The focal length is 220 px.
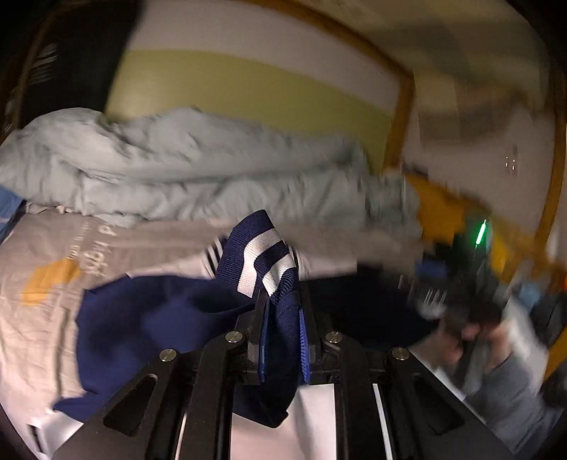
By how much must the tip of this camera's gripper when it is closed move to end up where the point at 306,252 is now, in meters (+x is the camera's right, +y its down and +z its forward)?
(0.053, -0.003, 0.351)

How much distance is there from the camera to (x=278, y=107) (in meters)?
0.820

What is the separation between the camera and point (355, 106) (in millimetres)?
959

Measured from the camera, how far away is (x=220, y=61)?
24.76 inches

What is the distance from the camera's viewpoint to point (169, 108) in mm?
644

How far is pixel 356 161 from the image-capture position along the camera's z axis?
0.943m

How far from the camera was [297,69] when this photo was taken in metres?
0.763

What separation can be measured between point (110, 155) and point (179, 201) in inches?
8.20

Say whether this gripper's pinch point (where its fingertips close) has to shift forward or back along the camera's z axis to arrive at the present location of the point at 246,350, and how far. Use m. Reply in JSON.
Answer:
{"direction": "back", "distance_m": 0.058}

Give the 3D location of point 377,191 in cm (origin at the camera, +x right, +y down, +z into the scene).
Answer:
(38.5, -18.8, 81.5)

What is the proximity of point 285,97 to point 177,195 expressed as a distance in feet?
2.226

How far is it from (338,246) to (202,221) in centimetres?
34.1

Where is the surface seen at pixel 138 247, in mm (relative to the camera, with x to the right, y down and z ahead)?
(-278, 19, 355)

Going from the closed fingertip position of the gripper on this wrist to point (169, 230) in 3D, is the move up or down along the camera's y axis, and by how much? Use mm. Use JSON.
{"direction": "up", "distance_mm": 52}

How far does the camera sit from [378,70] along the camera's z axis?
88.9 centimetres

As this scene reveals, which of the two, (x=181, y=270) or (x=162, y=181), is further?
(x=162, y=181)

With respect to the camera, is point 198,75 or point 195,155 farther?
point 198,75

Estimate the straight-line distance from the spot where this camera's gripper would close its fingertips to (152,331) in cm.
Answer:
15.7

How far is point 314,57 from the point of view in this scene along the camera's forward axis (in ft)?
2.470

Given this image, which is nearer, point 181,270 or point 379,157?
point 181,270

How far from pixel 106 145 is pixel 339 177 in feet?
2.188

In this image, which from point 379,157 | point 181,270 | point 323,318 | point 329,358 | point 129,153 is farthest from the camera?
point 379,157

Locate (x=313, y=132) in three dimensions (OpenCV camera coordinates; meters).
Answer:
(0.142, -0.496, 0.938)

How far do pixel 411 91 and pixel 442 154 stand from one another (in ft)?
1.507

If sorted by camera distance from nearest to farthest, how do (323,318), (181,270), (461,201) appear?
(323,318)
(181,270)
(461,201)

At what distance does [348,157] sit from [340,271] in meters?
0.624

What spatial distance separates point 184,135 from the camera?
17.95 inches
